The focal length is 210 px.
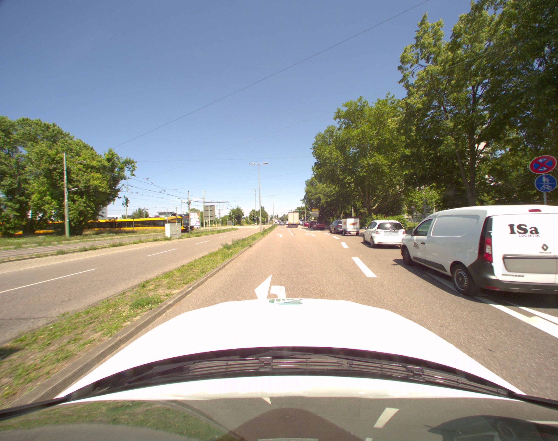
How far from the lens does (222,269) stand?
683 cm

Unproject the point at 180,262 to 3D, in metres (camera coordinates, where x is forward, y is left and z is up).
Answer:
(8.32, 4.10, -1.71)

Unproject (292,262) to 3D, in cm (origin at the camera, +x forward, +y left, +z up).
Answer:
(763, -37, -157)

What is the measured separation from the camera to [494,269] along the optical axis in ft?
12.1

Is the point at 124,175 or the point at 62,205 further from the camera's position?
the point at 124,175

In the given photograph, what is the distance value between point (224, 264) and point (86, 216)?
32973mm

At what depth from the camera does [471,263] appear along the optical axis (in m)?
3.88

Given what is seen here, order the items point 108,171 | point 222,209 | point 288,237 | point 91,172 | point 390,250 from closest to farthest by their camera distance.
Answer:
point 390,250 → point 288,237 → point 91,172 → point 108,171 → point 222,209

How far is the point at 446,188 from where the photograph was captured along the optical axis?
54.1 ft

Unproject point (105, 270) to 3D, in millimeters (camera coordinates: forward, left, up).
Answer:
(7390, 6274, -1803)

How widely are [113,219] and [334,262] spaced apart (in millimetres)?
61533

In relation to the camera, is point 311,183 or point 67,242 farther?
point 311,183

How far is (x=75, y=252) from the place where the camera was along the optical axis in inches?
515

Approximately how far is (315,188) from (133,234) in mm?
47426

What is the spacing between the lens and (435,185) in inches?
680

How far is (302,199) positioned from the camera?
6845 cm

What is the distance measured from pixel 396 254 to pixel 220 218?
235 feet

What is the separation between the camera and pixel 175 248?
14.5 meters

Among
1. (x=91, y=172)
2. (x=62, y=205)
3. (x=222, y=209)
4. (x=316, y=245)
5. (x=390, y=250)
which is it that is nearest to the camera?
(x=390, y=250)

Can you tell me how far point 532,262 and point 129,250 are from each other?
1812 centimetres

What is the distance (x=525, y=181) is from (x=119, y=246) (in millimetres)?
50623

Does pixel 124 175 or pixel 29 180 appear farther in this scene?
pixel 124 175

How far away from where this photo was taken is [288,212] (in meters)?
51.4
